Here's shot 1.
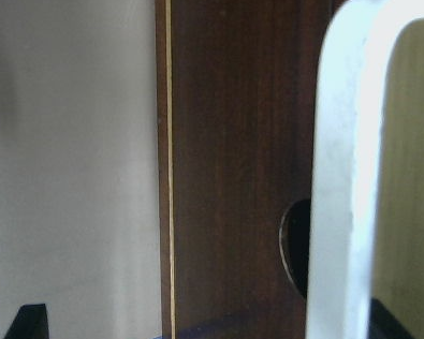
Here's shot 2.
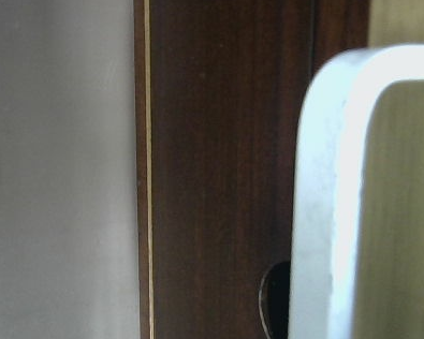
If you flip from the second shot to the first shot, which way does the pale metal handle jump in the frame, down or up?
up

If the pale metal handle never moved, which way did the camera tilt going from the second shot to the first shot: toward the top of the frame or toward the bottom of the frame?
toward the bottom of the frame

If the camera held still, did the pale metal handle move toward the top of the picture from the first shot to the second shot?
no

